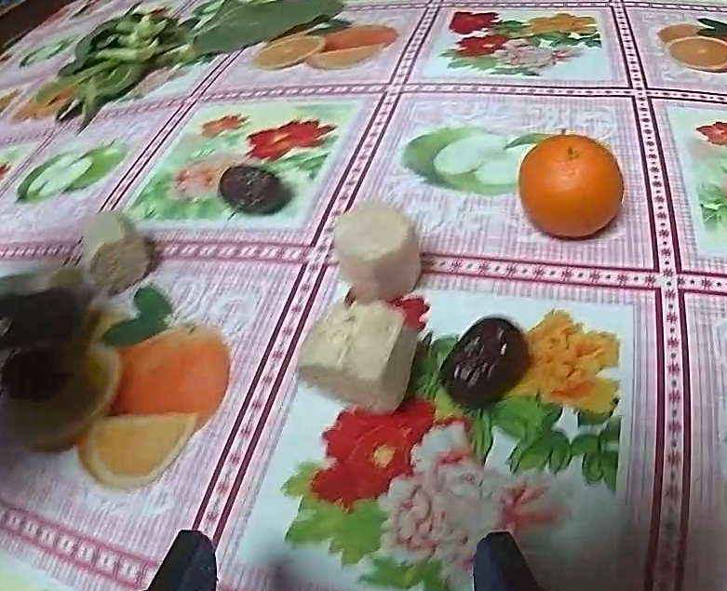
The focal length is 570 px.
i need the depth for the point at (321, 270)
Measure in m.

about 0.20m

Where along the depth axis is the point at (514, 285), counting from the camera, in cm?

about 18cm

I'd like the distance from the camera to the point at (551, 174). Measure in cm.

about 18cm

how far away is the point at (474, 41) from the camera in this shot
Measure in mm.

about 305mm

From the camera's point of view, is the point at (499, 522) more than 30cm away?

no

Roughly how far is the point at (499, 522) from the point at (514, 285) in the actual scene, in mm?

about 79mm

